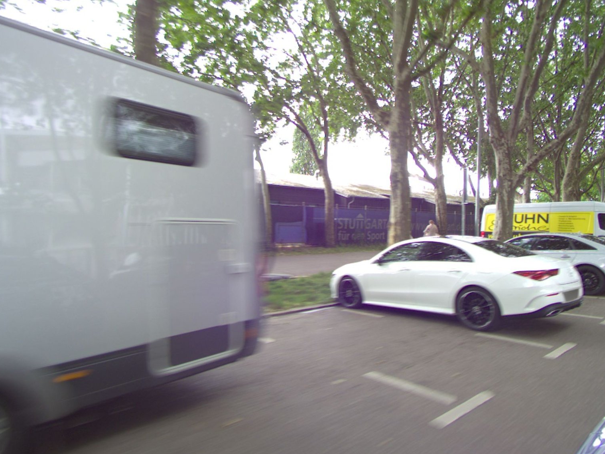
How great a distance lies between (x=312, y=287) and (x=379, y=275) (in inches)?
97.3

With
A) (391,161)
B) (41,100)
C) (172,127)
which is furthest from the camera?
(391,161)

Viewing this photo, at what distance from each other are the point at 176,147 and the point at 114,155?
550 mm

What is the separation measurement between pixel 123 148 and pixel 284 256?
41.7 feet

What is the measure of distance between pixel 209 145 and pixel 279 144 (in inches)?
609

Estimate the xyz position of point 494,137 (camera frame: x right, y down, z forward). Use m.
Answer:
(7.87, -3.54, 16.28)

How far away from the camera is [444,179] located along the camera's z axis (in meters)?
26.0

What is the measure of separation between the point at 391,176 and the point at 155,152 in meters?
9.07

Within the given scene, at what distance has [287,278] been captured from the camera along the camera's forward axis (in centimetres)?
1025

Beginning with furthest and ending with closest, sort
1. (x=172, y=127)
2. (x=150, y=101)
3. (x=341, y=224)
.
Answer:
(x=341, y=224), (x=172, y=127), (x=150, y=101)

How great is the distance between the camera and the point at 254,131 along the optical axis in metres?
3.80

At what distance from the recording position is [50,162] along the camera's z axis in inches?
99.7

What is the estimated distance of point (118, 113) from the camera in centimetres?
294

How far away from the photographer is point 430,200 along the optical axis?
1361 inches

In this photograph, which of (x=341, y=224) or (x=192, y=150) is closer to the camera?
(x=192, y=150)

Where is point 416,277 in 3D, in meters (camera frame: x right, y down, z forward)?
(1.99, 0.84, 6.90)

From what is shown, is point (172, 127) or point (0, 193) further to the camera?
point (172, 127)

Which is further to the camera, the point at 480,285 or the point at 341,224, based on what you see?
the point at 341,224

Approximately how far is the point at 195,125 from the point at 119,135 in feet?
2.21

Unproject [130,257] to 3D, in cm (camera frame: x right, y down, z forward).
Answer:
(-127, 22, 292)

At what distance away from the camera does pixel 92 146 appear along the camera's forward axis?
273cm

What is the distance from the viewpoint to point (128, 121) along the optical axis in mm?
2996

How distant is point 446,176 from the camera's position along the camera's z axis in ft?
86.1
